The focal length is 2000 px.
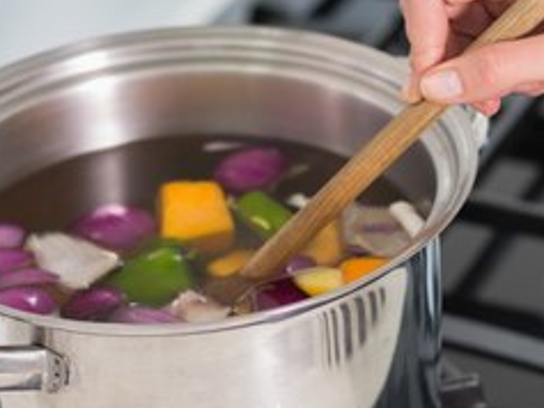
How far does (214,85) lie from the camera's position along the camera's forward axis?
104 centimetres

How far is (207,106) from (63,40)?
322 mm

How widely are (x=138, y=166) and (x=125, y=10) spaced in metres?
0.37

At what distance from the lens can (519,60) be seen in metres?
0.90

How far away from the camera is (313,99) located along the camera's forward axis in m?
1.04

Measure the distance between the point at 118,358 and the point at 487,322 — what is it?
38 cm

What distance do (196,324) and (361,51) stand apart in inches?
9.9

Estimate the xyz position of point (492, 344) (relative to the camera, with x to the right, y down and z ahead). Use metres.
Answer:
(0.12, 0.08, 1.11)

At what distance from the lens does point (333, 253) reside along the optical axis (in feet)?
3.26

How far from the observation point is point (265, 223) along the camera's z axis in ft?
3.33

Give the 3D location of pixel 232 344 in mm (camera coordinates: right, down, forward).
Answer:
(-16, 57, 814)

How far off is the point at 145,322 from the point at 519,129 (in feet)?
1.55

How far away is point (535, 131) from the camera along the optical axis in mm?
1325

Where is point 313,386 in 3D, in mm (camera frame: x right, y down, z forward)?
(17, 77, 849)

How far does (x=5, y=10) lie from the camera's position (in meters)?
1.29

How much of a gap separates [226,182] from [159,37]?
0.08 metres

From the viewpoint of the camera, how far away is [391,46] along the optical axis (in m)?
1.35

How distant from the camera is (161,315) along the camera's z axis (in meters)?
0.94

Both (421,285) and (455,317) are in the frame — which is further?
(455,317)

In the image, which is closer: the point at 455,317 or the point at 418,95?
the point at 418,95
